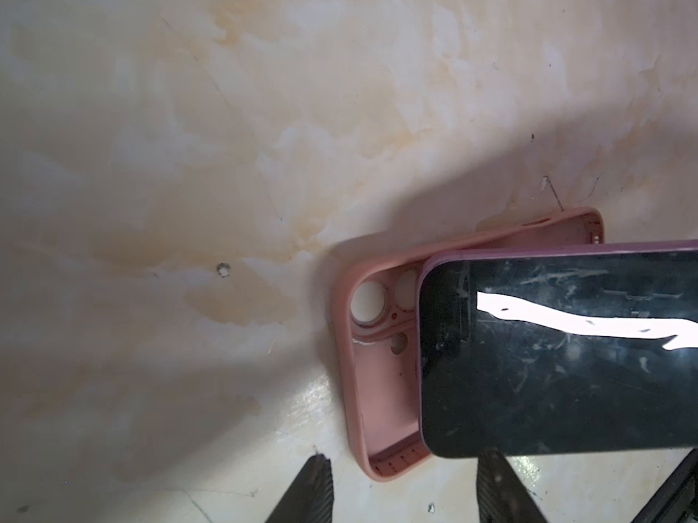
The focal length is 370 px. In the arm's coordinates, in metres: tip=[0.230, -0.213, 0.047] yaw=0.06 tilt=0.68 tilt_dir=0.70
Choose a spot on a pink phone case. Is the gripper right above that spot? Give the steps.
Pink phone case: at (375, 347)
Spot straight below the gripper: (334, 417)
Offset right in the picture ≈ 0.014 m
Offset up in the picture ≈ 0.021 m
Picture right, in the arm's axes = (cos(yaw), sin(yaw)) = (cos(0.06), sin(0.06)) = (0.998, 0.060)
Picture up, in the arm's axes = (-sin(yaw), cos(yaw)) = (-0.060, 0.998)
Move = offset right * picture right + offset up * picture up = 0.014 * (0.998, 0.060) + 0.021 * (-0.060, 0.998) = (0.013, 0.022) m
Goal = tip + move = (0.230, -0.213) + (0.013, 0.022) = (0.243, -0.191) m
Length of the move = sqrt(0.013^2 + 0.022^2) = 0.026 m
Lined up (within 0.02 m)? 0.026 >= 0.02, so no
